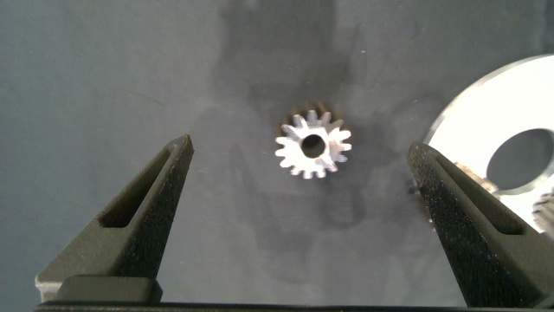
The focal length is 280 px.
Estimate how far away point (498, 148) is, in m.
0.19
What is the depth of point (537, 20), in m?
0.16
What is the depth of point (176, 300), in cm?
25.3
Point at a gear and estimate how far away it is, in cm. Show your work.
Position in the image: (314, 146)
Opposite edges: (277, 142), (350, 147)
Span in the image = sqrt((350 - 277)^2 + (147 - 142)^2) = 73 px
Actual span: about 4.8 cm
Depth = focal length * actual span / span in the image = 280 * 4.8 / 73 = 18.4 cm
